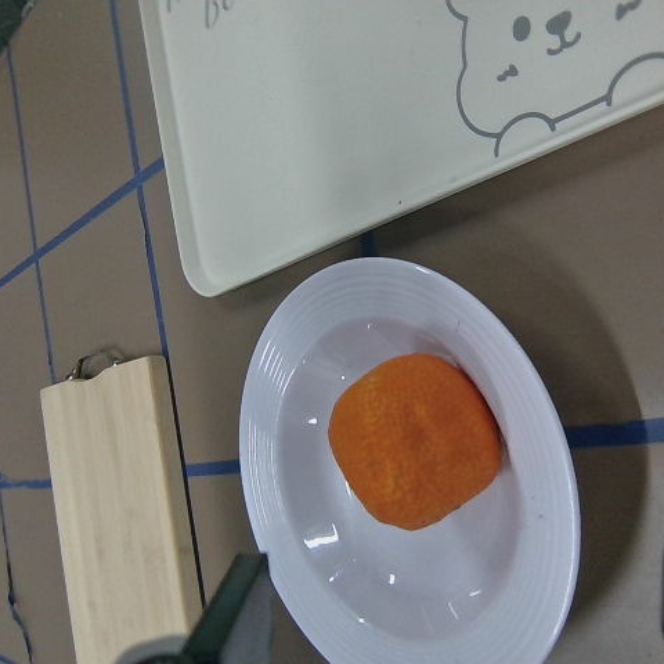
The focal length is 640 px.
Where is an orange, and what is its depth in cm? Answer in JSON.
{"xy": [414, 429], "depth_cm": 25.9}
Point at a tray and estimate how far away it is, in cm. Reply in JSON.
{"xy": [318, 118], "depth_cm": 37.5}
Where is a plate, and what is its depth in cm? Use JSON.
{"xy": [475, 587], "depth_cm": 30.2}
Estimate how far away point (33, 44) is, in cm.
65.2
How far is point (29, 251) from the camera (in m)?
0.691
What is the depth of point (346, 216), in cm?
36.2
